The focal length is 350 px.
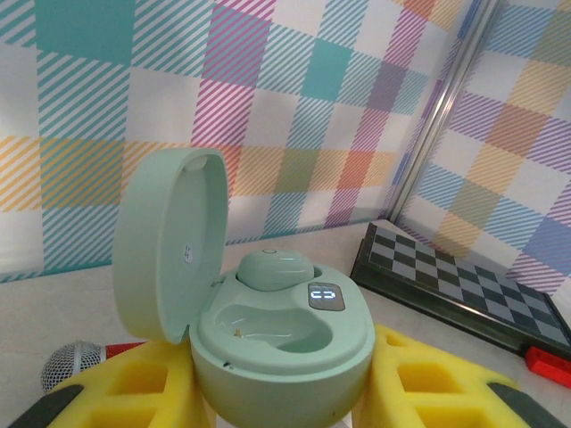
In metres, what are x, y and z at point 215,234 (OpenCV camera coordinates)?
(-0.020, 0.006, 0.107)

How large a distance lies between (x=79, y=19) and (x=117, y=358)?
39.0 cm

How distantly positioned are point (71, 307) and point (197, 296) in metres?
0.38

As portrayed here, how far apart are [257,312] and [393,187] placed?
88.1cm

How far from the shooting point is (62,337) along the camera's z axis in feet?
1.17

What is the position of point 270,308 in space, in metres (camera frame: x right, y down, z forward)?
(-0.002, 0.021, 0.080)

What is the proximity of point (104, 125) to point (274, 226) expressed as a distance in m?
0.36

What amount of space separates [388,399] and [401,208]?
36.05 inches

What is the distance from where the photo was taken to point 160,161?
64 millimetres

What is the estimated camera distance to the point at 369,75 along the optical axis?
0.64 meters

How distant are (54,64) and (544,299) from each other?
827 millimetres

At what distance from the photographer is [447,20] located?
0.70 metres

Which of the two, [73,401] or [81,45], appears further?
[81,45]

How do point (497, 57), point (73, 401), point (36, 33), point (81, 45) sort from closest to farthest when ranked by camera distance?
point (73, 401)
point (36, 33)
point (81, 45)
point (497, 57)

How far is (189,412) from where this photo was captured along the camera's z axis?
6.1 cm

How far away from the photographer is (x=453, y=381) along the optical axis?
6.3 centimetres

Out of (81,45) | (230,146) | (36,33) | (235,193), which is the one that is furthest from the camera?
(235,193)

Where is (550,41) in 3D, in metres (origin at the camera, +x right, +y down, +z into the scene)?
(0.519, -0.334, 0.668)

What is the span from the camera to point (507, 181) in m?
0.74

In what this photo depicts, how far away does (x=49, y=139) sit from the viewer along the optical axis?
37.7cm

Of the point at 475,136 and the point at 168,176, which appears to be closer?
the point at 168,176

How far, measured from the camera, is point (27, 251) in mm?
418
